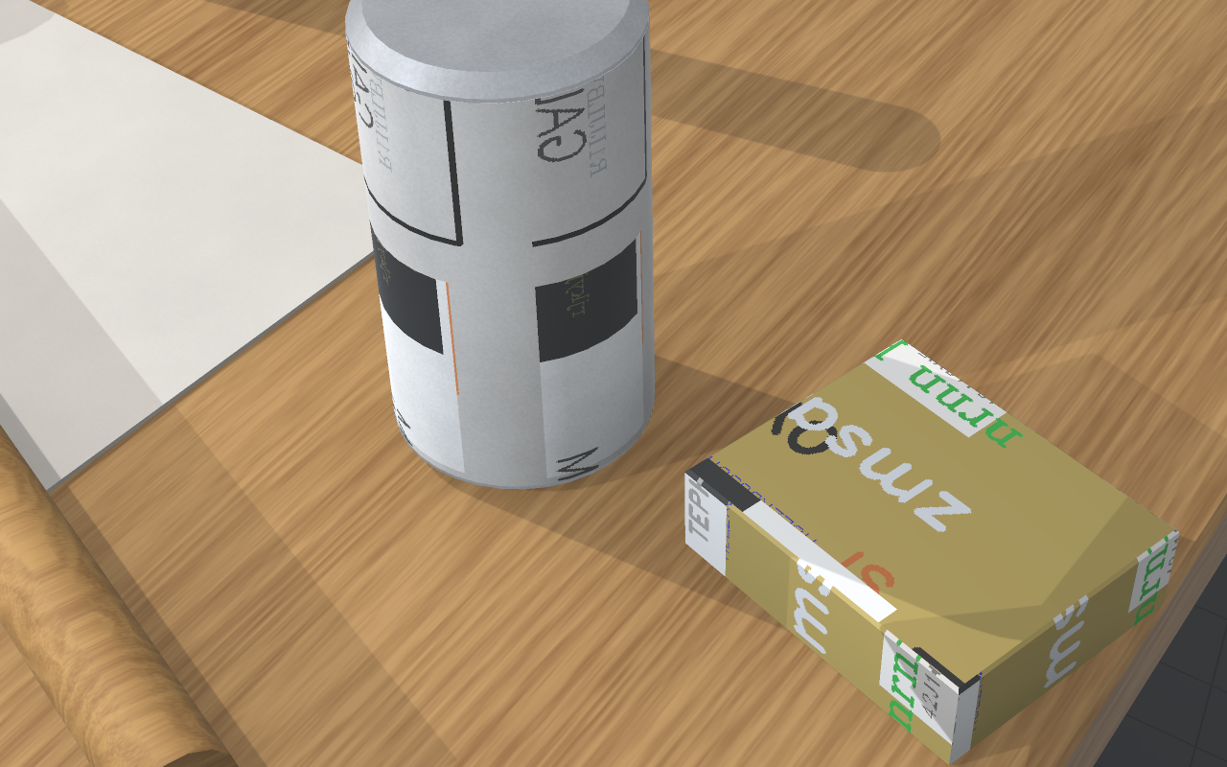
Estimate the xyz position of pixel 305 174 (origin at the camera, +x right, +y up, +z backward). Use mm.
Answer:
(-89, 60, -611)

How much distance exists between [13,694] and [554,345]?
14.4 cm

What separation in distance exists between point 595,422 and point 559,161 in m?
0.080

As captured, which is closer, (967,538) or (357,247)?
(967,538)

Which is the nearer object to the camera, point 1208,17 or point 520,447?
point 520,447

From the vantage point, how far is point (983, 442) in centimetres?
48.8

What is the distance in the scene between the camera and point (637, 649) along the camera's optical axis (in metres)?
0.478

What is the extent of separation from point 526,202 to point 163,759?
0.138 m

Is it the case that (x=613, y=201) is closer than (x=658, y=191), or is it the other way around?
(x=613, y=201)

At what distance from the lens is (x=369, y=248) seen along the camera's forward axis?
585mm

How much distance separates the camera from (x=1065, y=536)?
46.6cm

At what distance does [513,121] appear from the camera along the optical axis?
1.436ft

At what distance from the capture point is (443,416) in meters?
0.501

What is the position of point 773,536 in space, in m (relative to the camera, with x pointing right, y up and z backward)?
(0.035, -0.034, -0.468)

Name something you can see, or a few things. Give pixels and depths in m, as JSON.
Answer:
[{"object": "can", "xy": [511, 228], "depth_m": 0.456}]

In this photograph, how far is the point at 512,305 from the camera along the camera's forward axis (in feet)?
1.545

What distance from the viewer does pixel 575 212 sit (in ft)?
1.505

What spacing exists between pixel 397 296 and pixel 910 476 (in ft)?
0.409
